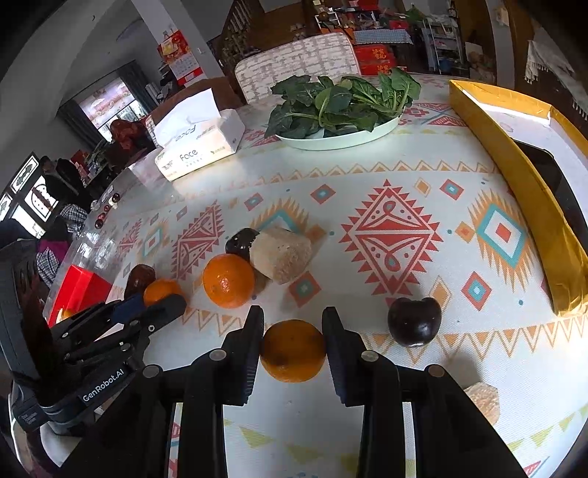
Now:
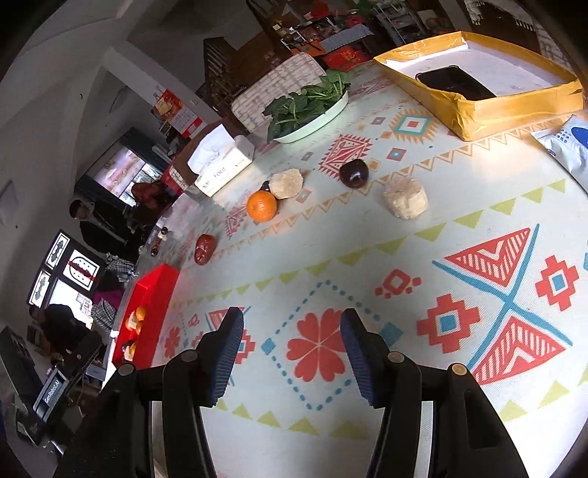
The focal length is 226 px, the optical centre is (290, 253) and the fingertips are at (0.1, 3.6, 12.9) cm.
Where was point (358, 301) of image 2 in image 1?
out of view
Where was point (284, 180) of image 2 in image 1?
[281, 258]
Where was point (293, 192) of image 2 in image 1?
[288, 276]
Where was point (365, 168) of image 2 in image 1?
[436, 319]
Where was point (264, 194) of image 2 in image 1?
[237, 263]
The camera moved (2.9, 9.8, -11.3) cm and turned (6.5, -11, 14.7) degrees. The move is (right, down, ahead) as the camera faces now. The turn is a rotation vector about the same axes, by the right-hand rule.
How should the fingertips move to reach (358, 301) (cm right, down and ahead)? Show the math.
In image 1: out of view, so can't triangulate
Estimated depth ≈ 14.3 cm
Right of the camera ≈ 4.5 cm
Down from the camera ≈ 3.1 cm
From the fingertips = (right, down, depth) − fingertips = (4.5, 3.1, 14.3) − (0.1, 3.6, 12.9) = (4.4, -0.5, 1.4) cm
Would closing now pinch that exact spot? maybe
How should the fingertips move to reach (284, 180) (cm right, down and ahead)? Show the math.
In image 1: (281, 258)
Lens distortion: small
With the camera's turn undone = (281, 258) rotated by (-6.5, 11, -14.7) degrees = (329, 280)
Disparity in y = 280 − 180 = 100 px
Pixels from centre = 280 − 253 = 27 px
Depth = (focal length × move down − pixels from centre × move ahead) / disparity = (226 × 9.8 − 27 × (-11.3)) / 100 = (2214.8 − (-305.1)) / 100 = 2519.9 / 100 = 25.2 cm
Right of the camera ≈ -0.7 cm
Down from the camera ≈ -8.5 cm
From the fingertips = (right, down, depth) − fingertips = (-0.7, -8.5, 25.2) − (0.1, 3.6, 12.9) = (-0.8, -12.1, 12.3) cm
Would closing now pinch that exact spot? no
